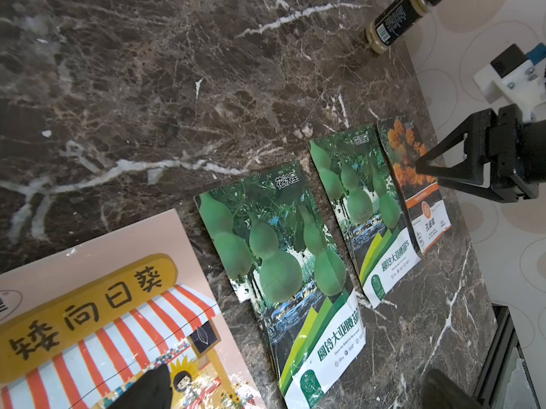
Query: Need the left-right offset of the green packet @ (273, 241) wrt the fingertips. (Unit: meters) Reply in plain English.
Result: I'd say 0.015 m left.
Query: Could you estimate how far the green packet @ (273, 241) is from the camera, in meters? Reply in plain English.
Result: Depth: 0.219 m.
